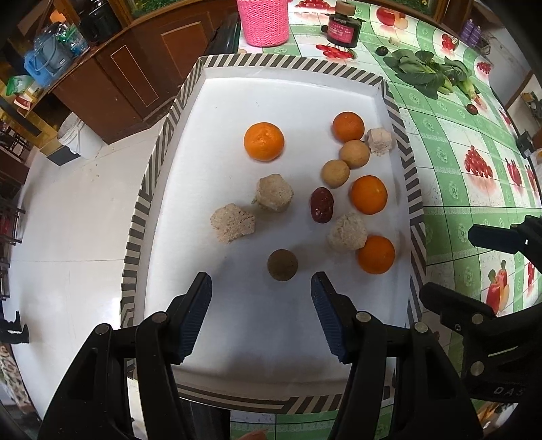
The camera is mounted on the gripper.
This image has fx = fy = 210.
Q1. What does the dark red date measure across?
A1. 1.9 cm

Q2. real length of the dark red date?
A2. 2.8 cm

Q3. Need to know the nearer one: the dark red date or the white tray.
A3. the dark red date

Q4. Give an estimate of the distance between the dark red date at (321, 204) and the white tray at (237, 88).
A4. 16.9 cm

